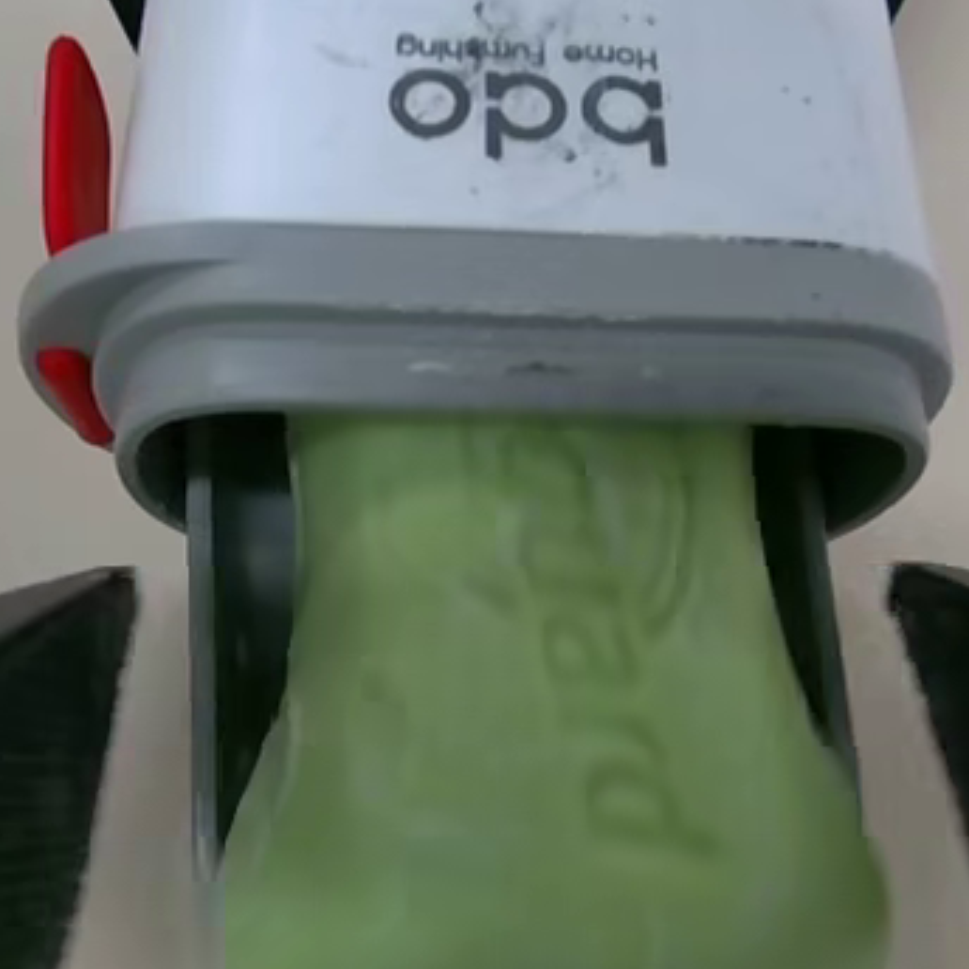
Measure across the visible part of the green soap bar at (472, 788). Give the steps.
True span ~ 4.5 cm
Endpoints: (252, 788), (852, 788)
Apparent span = 852 - 252 = 600 px
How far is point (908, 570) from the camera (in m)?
0.102
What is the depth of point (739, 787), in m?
0.076
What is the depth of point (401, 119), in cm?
8.3
